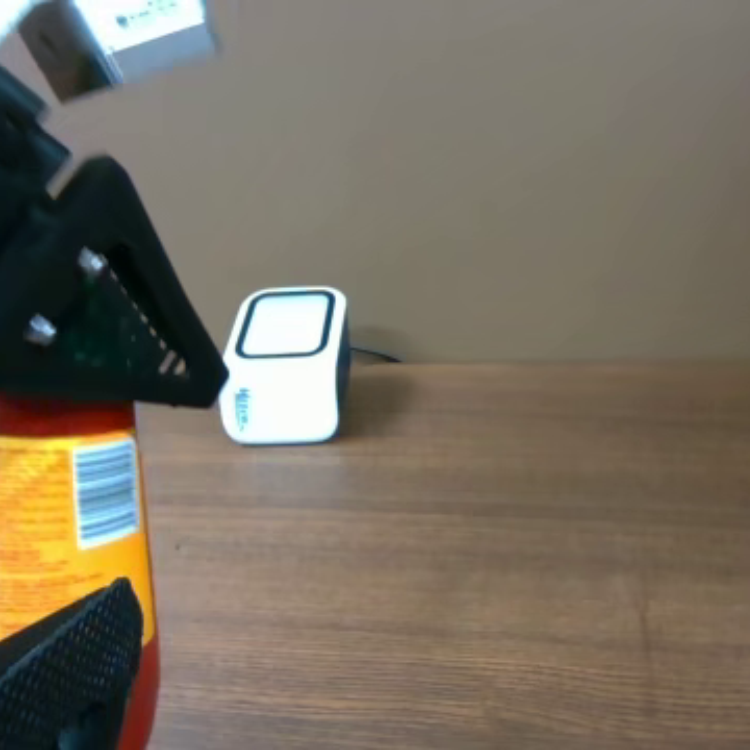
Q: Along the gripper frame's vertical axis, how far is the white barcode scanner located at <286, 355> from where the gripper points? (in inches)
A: down 5.1 in
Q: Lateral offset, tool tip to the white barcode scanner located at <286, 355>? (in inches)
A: left 5.5 in
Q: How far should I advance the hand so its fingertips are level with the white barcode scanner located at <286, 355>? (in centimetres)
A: 40.1 cm
